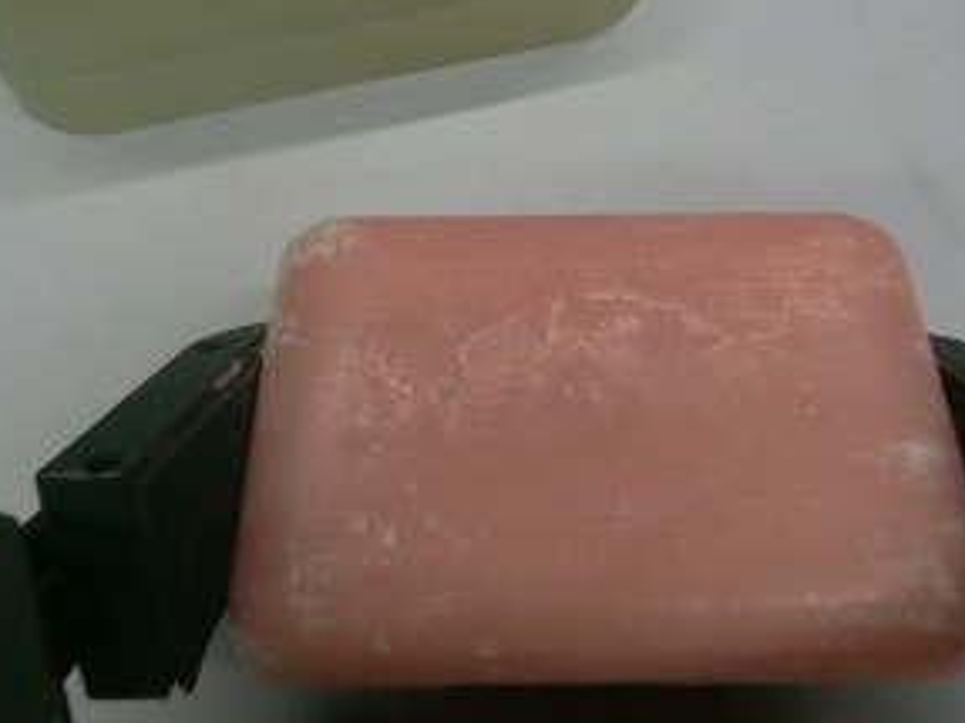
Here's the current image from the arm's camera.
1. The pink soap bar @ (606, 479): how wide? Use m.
About 0.046 meters.
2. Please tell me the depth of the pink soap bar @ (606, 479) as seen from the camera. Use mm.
It's 69 millimeters away.
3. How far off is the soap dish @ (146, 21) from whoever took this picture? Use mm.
Estimated at 115 millimeters.
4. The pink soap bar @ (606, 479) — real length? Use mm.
69 millimeters, roughly.
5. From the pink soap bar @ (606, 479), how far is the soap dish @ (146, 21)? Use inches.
4.0 inches
